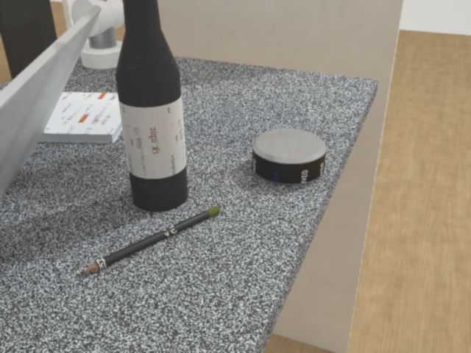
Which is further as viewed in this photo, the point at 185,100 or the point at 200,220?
the point at 185,100

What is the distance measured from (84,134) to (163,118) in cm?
22.7

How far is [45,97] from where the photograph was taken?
0.463m

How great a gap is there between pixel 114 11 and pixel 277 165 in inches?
20.60

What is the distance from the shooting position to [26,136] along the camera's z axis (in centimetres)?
47.3

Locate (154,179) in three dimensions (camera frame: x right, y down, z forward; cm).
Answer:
(-8.0, 0.3, 47.6)

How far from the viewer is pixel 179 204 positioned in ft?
1.650

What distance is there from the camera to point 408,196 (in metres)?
2.107

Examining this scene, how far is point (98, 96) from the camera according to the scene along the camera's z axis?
2.444 feet

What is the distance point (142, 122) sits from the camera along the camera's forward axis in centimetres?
44.5

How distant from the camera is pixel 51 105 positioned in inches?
21.62

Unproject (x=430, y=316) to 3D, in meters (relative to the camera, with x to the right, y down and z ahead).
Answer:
(0.612, 0.439, 1.513)

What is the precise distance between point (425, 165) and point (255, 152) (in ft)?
6.606

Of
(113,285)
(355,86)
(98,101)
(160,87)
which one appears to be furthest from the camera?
(355,86)

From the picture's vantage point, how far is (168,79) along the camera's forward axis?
0.434 metres

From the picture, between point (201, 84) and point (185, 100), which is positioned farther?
point (201, 84)

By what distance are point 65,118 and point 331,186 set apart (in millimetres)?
378

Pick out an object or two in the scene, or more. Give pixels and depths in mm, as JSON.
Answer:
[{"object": "pen", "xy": [151, 240], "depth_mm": 445}]
